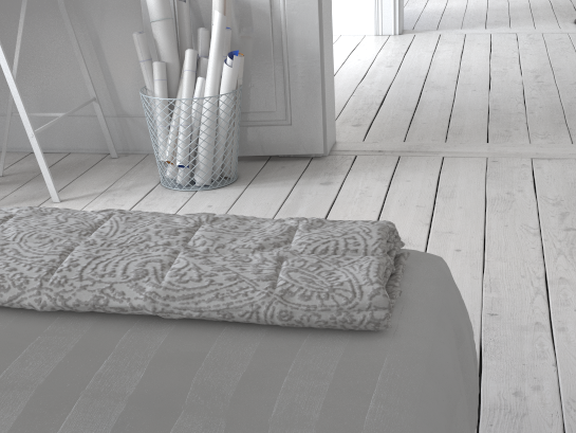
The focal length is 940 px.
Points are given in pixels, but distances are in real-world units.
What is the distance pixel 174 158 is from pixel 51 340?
2.32 m

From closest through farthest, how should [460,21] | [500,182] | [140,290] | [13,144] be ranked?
[140,290], [500,182], [13,144], [460,21]

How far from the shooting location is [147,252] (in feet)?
4.14

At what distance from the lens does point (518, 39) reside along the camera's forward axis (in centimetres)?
622

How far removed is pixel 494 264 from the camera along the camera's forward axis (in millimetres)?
2685

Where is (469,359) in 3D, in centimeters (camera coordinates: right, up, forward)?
(24, -19, 124)

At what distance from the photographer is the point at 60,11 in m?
3.76

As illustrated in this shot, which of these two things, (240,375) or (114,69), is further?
(114,69)

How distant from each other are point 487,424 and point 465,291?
0.67 meters

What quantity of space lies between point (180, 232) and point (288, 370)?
1.13 feet

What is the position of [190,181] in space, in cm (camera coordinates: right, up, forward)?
(-36, 13, 356)

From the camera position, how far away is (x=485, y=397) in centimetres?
200

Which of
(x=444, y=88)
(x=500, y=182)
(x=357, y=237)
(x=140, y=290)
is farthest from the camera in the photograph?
(x=444, y=88)

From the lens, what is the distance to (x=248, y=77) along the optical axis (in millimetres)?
3675

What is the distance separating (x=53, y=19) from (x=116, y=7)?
0.28 metres

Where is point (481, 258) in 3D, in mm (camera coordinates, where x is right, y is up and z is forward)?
(569, -124, 2730)

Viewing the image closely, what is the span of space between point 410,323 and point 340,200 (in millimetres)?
2114

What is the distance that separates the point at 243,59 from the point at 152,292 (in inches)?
94.0

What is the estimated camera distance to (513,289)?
2513 millimetres

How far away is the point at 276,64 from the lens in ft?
12.0

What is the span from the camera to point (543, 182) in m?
3.37

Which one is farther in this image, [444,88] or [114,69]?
[444,88]

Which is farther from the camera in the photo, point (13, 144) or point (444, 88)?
point (444, 88)
